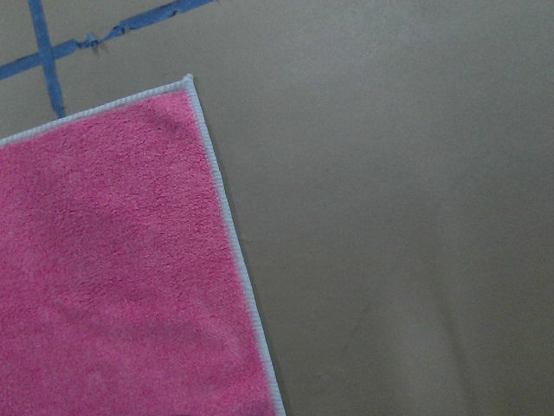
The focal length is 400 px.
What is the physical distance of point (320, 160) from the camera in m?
0.255

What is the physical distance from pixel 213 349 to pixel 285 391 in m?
0.051

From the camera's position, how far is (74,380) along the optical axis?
0.265m

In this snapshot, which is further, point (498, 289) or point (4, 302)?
point (4, 302)

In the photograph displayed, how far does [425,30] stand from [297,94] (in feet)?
0.292

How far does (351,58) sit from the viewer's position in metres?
0.257

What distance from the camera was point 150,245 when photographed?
263mm

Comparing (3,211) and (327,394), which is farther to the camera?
(3,211)

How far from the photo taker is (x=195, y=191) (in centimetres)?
26.2

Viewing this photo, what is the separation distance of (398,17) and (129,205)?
21.3cm

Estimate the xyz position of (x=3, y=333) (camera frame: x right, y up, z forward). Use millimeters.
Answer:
(-189, -87, 275)

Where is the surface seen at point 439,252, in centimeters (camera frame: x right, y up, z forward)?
(9.7, -2.8, 24.1)

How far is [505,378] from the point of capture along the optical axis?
0.232 m

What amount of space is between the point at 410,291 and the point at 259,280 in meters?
0.093

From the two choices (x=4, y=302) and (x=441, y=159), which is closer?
(x=441, y=159)

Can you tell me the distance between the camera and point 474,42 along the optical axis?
246 millimetres

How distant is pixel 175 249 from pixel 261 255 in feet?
0.186

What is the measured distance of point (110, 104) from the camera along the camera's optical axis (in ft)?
0.908

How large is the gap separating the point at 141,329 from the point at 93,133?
13.7cm

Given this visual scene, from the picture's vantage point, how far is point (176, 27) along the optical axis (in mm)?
275

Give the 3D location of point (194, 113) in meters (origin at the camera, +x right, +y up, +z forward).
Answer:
(-0.056, 0.062, 0.267)
